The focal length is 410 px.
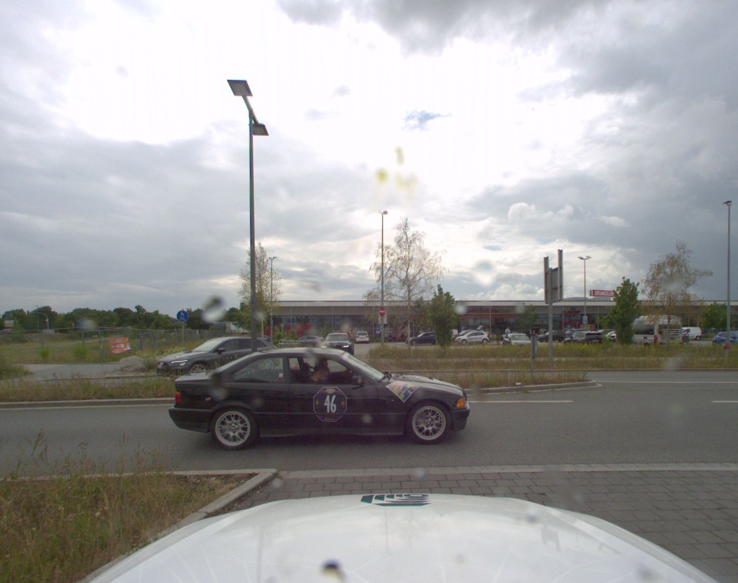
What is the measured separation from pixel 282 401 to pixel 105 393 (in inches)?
253

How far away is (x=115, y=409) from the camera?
8642 mm

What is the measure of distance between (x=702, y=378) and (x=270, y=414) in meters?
13.8

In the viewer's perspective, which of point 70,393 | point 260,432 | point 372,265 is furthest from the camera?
point 372,265

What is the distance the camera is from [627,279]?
1117 inches

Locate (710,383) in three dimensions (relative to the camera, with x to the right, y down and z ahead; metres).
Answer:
(9.75, 2.57, 11.13)

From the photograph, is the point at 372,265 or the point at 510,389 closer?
the point at 510,389

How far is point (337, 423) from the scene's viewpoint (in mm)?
5682

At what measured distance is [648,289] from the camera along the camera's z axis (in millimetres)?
22752

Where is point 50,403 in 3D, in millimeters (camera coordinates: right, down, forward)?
(-6805, 2382, 9016)

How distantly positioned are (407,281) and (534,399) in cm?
1472

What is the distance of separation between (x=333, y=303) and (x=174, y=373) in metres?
53.9

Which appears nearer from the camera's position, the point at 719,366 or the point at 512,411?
the point at 512,411

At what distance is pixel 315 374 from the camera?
6867 millimetres

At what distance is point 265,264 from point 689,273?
78.7 ft

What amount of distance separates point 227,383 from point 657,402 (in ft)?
27.9

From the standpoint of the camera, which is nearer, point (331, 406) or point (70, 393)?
point (331, 406)

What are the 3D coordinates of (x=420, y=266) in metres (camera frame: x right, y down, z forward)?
(3.23, -1.46, 25.72)

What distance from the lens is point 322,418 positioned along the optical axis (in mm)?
5632

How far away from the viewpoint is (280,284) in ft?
84.6

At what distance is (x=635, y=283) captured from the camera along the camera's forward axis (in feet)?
91.3

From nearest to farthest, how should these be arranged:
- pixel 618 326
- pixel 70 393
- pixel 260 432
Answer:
1. pixel 260 432
2. pixel 70 393
3. pixel 618 326

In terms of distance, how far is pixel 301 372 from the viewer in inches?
244
